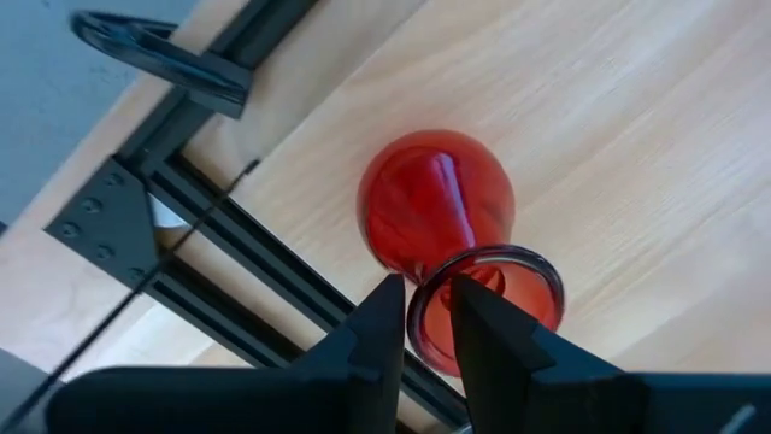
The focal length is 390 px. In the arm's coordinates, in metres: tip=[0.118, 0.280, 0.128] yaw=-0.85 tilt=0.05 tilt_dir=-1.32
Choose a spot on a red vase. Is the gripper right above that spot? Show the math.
Red vase: pixel (435, 188)
Spot straight below the gripper: (424, 289)
Error right in the picture ~ 0.009 m
Error up in the picture ~ 0.018 m
Picture right, in the arm's axes = (cos(yaw), sin(yaw)) = (cos(-0.85), sin(-0.85)) = (0.660, -0.751)
Picture up, in the arm's axes = (-sin(yaw), cos(yaw)) = (0.751, 0.660)
Move = error right * picture right + error up * picture up = 0.009 * (0.660, -0.751) + 0.018 * (0.751, 0.660) = (0.019, 0.005) m
Goal = tip + move = (0.118, 0.280) + (0.019, 0.005) = (0.137, 0.285) m
Distance to move = sqrt(0.019**2 + 0.005**2) = 0.01965 m
Lined up (within 0.02 m)? 0.01965 < 0.02, so yes
